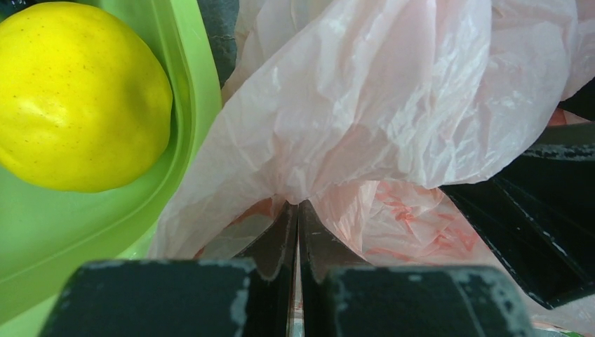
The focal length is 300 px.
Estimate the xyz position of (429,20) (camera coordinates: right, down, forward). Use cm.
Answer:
(4.2, -4.9, 9.9)

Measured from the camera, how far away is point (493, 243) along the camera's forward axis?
0.390 feet

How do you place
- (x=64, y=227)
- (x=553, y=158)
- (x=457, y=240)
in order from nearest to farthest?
(x=553, y=158)
(x=64, y=227)
(x=457, y=240)

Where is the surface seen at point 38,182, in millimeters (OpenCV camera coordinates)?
(-95, 5, 108)

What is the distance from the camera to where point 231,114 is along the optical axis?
4.19 inches

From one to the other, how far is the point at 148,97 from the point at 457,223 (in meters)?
0.186

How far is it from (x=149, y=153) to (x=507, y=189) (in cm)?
14.2

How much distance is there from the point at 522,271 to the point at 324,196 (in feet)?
0.271

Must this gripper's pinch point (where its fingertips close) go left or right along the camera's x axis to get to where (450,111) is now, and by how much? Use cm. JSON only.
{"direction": "right", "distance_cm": 5.5}

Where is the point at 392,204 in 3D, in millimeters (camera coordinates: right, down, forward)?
(51, 20, 173)

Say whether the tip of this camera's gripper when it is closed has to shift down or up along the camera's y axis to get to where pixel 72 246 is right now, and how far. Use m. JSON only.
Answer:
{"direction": "down", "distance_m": 0.018}

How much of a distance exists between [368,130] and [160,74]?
0.317ft

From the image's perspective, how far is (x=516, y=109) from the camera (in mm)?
107

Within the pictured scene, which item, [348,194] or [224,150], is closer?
[224,150]

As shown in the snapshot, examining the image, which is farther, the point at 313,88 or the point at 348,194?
the point at 348,194

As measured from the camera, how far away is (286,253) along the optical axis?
85mm

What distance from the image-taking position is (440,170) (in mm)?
115

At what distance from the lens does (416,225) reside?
0.609 ft

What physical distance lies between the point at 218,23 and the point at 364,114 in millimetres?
121

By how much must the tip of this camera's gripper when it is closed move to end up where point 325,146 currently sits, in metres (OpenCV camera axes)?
(0.010, -0.027, -0.036)

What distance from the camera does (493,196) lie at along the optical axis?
119mm

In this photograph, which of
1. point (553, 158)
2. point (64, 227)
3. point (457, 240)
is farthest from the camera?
point (457, 240)

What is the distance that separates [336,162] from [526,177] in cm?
6.7

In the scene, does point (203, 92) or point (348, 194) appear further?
point (348, 194)

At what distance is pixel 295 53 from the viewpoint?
0.108 m

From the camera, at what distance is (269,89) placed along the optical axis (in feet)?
0.355

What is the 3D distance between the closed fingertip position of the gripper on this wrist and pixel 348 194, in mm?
26
